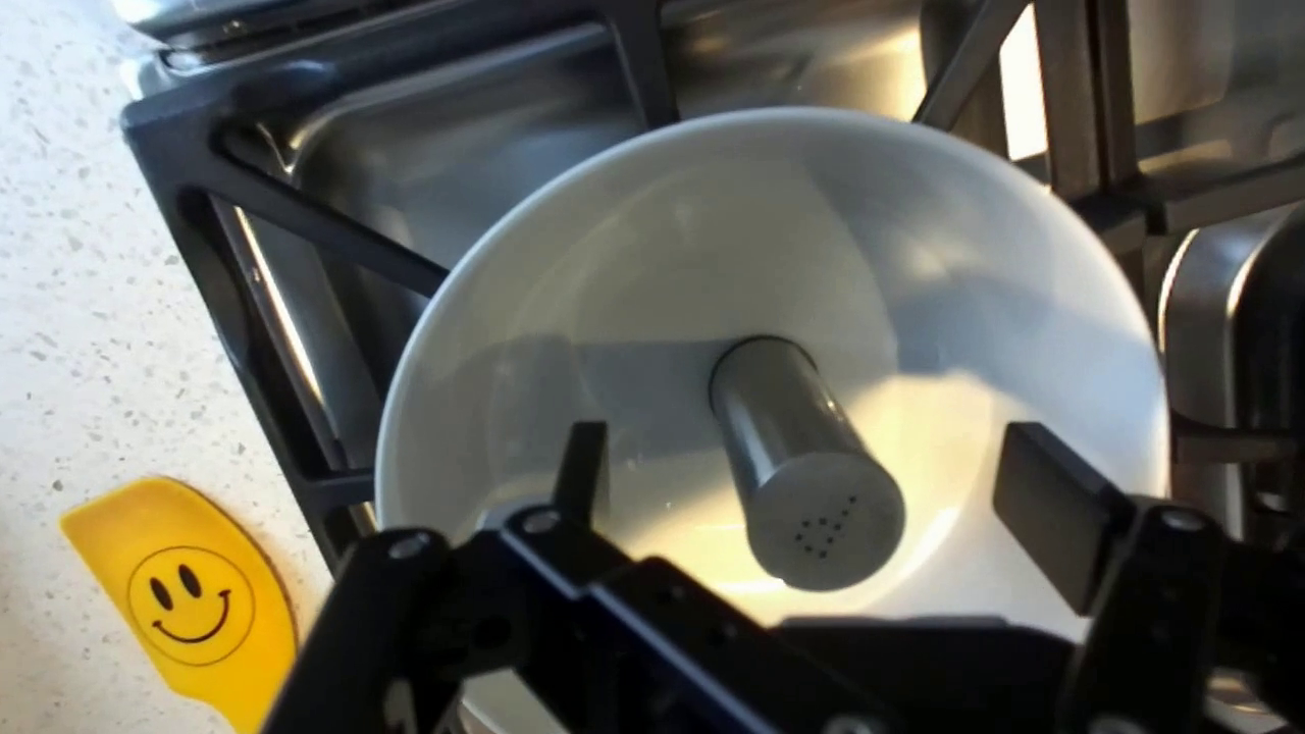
What's the range from the camera to the white bowl? A rough figure will do. Tell me briefly.
=> Around 8 inches.
If I'm looking through this camera, how far away is the salt shaker? A rough figure will do. Tell me briefly.
=> Looks like 6 inches.
Does the salt shaker fit in 0.7 inches of space side to side? Reply YES or NO.
=> NO.
